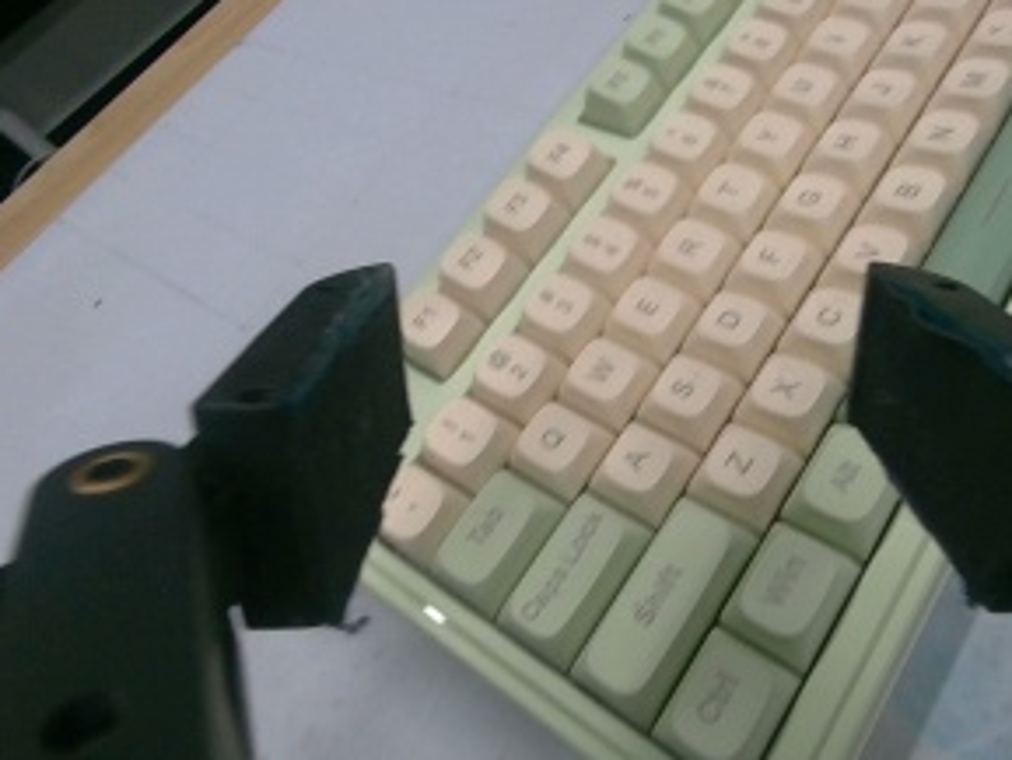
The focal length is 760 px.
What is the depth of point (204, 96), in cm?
35.5
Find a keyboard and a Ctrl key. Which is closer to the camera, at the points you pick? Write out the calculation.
Keyboard: at (856, 106), depth ≈ 19.0 cm
Ctrl key: at (730, 705), depth ≈ 12.9 cm
Depths: 12.9 < 19.0
Closer to the camera: Ctrl key
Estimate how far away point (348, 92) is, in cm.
32.0
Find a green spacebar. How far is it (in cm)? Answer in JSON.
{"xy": [1003, 215], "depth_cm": 16.2}
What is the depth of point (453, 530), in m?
0.158
